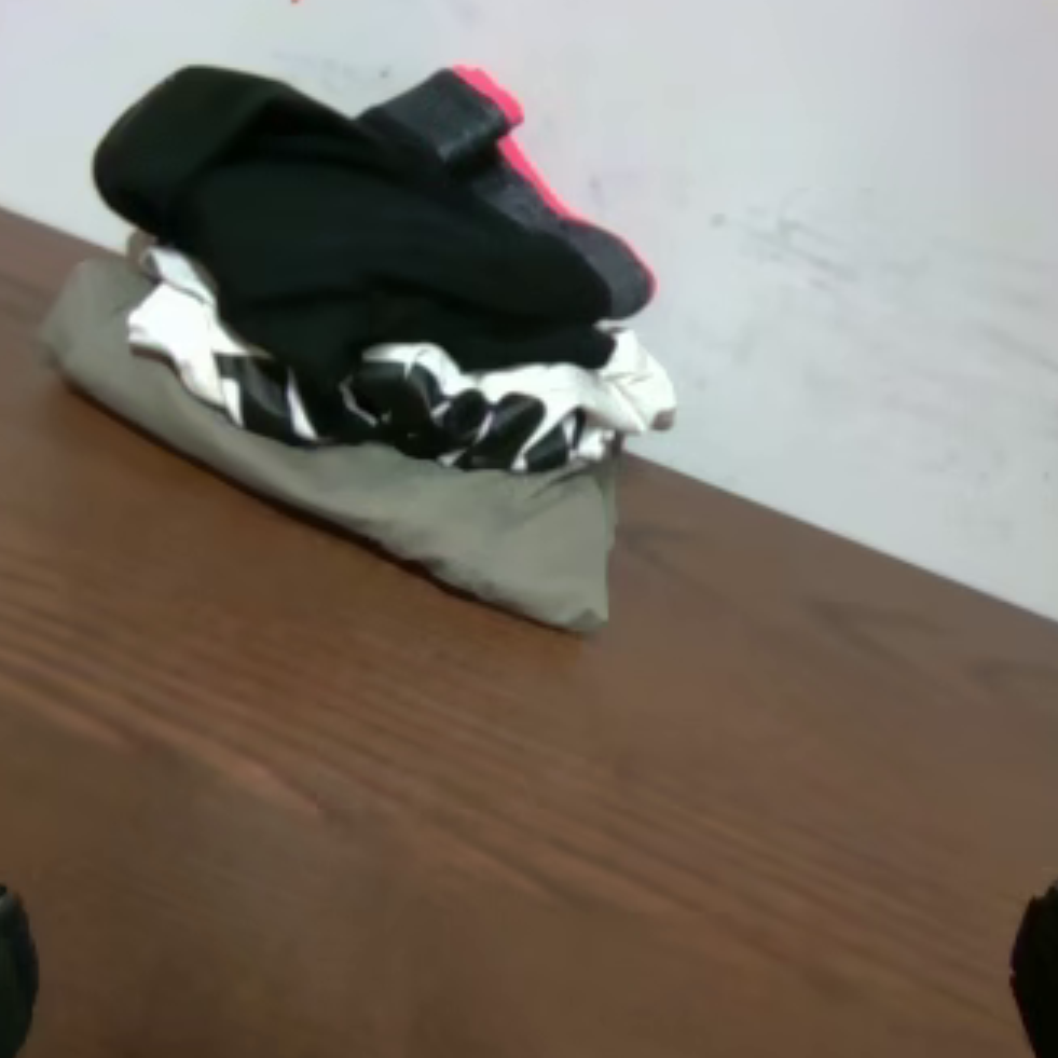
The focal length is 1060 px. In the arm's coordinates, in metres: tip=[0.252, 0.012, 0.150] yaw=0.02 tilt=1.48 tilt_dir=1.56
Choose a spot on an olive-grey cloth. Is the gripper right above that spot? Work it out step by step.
Olive-grey cloth: at (506, 532)
Going straight down, the gripper lands: below the image
Error right in the image: about 0.039 m
Error up in the image: about 0.313 m
Image right, in the arm's axes = (cos(yaw), sin(yaw)) = (cos(0.02), sin(0.02)) = (1.000, 0.020)
Image up, in the arm's axes = (-sin(yaw), cos(yaw)) = (-0.020, 1.000)
Move = error right * image right + error up * image up = 0.039 * (1.000, 0.020) + 0.313 * (-0.020, 1.000) = (0.033, 0.314) m
Goal = tip + move = (0.252, 0.012) + (0.033, 0.314) = (0.285, 0.326) m
Distance to move = sqrt(0.033^2 + 0.314^2) = 0.316 m
Lined up (within 0.02 m)? 0.316 >= 0.02, so no
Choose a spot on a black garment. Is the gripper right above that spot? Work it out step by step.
Black garment: at (354, 253)
Going straight down, the gripper lands: below the image
Error right in the image: about -0.054 m
Error up in the image: about 0.352 m
Image right, in the arm's axes = (cos(yaw), sin(yaw)) = (cos(0.02), sin(0.02)) = (1.000, 0.020)
Image up, in the arm's axes = (-sin(yaw), cos(yaw)) = (-0.020, 1.000)
Move = error right * image right + error up * image up = -0.054 * (1.000, 0.020) + 0.352 * (-0.020, 1.000) = (-0.061, 0.351) m
Goal = tip + move = (0.252, 0.012) + (-0.061, 0.351) = (0.191, 0.363) m
Distance to move = sqrt((-0.061)^2 + 0.351^2) = 0.356 m
Lined up (within 0.02 m)? 0.356 >= 0.02, so no
